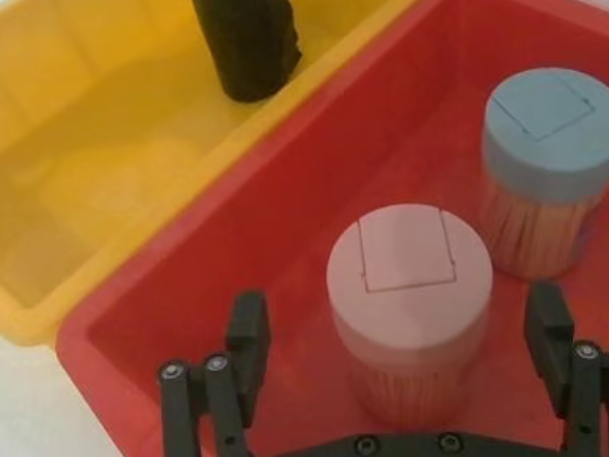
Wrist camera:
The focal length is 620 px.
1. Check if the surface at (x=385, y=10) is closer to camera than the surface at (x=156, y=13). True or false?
True
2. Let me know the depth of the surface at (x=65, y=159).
0.353 m
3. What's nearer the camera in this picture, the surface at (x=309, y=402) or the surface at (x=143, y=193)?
The surface at (x=309, y=402)
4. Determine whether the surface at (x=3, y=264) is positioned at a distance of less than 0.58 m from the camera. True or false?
True
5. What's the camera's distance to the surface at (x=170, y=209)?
0.231 m
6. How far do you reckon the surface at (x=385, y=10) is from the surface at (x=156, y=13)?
0.172 m
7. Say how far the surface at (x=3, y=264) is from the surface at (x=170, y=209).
0.132 m
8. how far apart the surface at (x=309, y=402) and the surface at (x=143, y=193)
0.143 m
